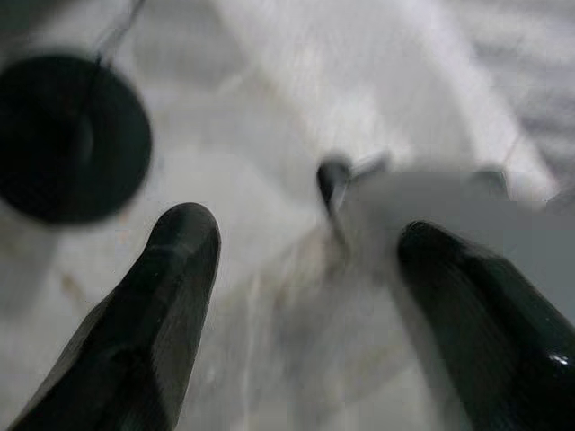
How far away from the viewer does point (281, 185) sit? 0.613 m
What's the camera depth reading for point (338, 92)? 0.593 m
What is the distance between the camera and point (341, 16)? 0.577 m
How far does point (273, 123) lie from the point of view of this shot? 0.600 m
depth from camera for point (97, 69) 0.580 m
